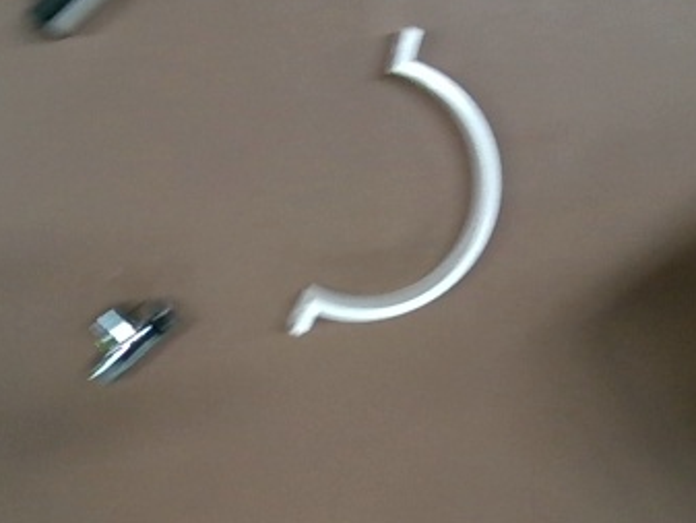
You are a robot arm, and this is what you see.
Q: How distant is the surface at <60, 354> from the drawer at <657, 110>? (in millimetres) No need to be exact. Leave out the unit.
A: Not in view
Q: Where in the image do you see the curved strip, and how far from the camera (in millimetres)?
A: <486, 195>, 495 millimeters
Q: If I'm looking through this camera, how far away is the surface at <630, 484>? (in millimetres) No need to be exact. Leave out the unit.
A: 572
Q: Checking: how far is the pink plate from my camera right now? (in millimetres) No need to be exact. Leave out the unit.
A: Can't see any pink plate
